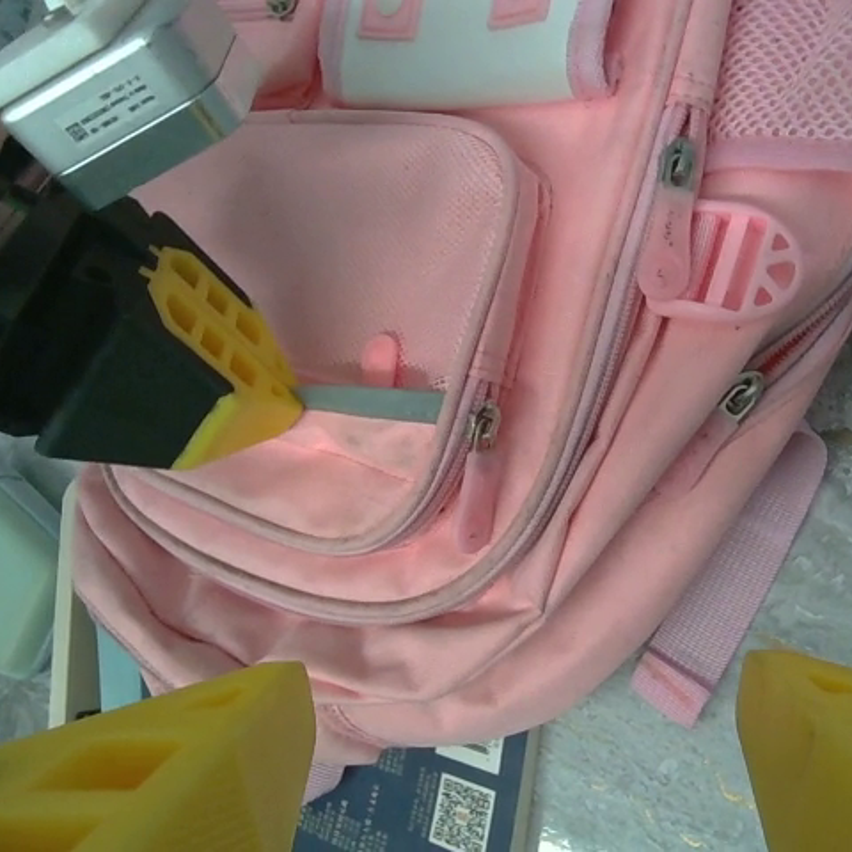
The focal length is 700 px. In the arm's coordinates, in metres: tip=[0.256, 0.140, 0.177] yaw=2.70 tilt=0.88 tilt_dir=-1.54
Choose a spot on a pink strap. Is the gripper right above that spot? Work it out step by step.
Pink strap: at (728, 588)
Spot straight below the gripper: (759, 658)
Error right in the picture ≈ -0.008 m
Error up in the picture ≈ 0.023 m
Picture right, in the arm's axes = (cos(yaw), sin(yaw)) = (cos(2.70), sin(2.70)) = (-0.904, 0.427)
Picture up, in the arm's axes = (-sin(yaw), cos(yaw)) = (-0.427, -0.904)
Move = error right * picture right + error up * picture up = -0.008 * (-0.904, 0.427) + 0.023 * (-0.427, -0.904) = (-0.003, -0.024) m
Target = tip + move = (0.256, 0.140) + (-0.003, -0.024) = (0.253, 0.116) m
Distance to move = sqrt((-0.003)^2 + (-0.024)^2) = 0.024 m
Lined up (within 0.02 m)? 0.024 >= 0.02, so no
